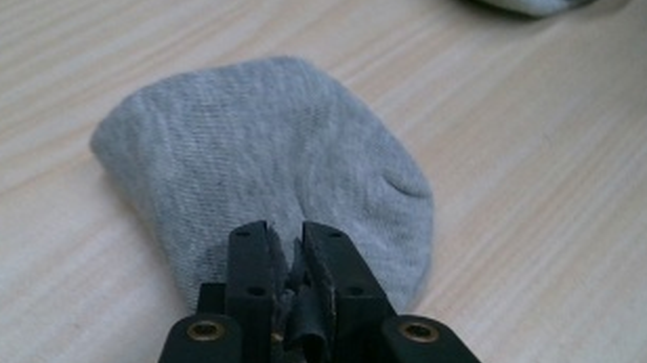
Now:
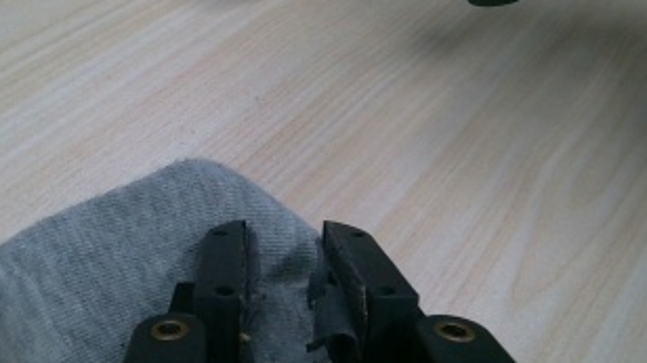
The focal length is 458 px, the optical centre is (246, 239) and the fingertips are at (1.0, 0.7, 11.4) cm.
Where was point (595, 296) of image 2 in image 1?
out of view
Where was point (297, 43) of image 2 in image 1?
[571, 82]
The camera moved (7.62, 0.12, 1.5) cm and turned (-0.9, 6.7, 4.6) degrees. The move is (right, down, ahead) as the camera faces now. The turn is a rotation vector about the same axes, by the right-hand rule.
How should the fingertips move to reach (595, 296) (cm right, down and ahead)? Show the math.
Match in image 1: out of view, so can't triangulate
Depth by eye: about 13.3 cm
Right of the camera: about 10.3 cm
Down from the camera: about 1.7 cm
From the fingertips = (right, down, depth) - fingertips = (10.3, 1.7, 13.3) - (1.0, 0.7, 11.4) = (9.3, 1.0, 1.9) cm
Between the fingers? no
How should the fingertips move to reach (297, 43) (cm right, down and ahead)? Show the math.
Match in image 1: (571, 82)
Lens distortion: small
Without the rotation = (571, 82) rotated by (0.9, -6.7, -4.6) degrees = (485, 63)
Parallax in x = 485 - 297 = 188 px
Pixels from centre = 485 - 246 = 239 px
Depth = (focal length * move right - pixels from centre * move ahead) / parallax = (458 * 7.62 - 239 * 1.5) / 188 = (3489.96 - 358.5) / 188 = 3131.46 / 188 = 16.7 cm
Right of the camera = (x - centre x) * depth / focal length = (297 - 246) * 16.7 / 458 = 1.9 cm
Down from the camera = (y - centre y) * depth / focal length = (43 - 239) * 16.7 / 458 = -7.1 cm
From the fingertips = (right, down, depth) - fingertips = (1.9, -7.1, 16.7) - (1.0, 0.7, 11.4) = (0.9, -7.8, 5.3) cm
Between the fingers? no
